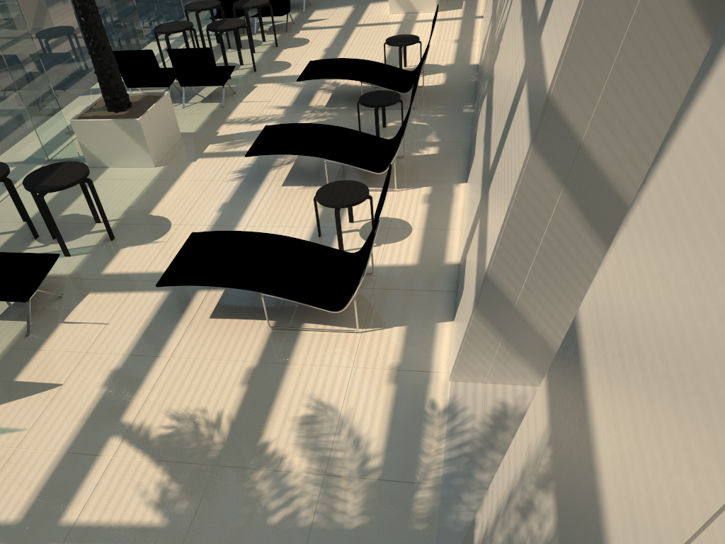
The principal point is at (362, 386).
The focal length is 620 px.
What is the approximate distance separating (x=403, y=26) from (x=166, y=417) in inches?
427

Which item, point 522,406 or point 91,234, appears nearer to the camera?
point 522,406

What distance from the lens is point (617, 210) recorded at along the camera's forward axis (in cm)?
375

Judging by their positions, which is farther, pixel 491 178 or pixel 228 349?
pixel 228 349

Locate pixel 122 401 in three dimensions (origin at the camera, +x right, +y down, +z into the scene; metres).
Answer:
(-1.98, 0.12, 5.09)

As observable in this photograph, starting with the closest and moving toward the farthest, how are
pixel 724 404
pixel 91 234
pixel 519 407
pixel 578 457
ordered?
pixel 724 404, pixel 578 457, pixel 519 407, pixel 91 234

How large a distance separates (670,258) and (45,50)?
9906mm

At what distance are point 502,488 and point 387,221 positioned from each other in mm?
4973

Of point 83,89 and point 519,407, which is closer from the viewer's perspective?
point 519,407

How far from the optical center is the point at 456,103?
9.22 metres

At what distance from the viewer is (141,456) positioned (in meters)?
4.64

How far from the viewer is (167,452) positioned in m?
4.64

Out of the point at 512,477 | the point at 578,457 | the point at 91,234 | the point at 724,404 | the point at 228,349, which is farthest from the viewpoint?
the point at 91,234

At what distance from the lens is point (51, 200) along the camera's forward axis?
25.9 feet

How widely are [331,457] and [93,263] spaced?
3.95 m

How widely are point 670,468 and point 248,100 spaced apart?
1034 centimetres

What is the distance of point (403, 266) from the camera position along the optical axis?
620 centimetres

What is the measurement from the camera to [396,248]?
6449 mm

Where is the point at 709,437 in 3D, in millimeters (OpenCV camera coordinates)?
(602, 87, 1069)

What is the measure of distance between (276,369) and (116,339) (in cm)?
164

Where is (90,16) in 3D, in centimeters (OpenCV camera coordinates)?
(-333, -454, 757)

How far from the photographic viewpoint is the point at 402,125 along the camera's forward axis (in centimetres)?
765

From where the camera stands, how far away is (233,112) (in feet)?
31.7
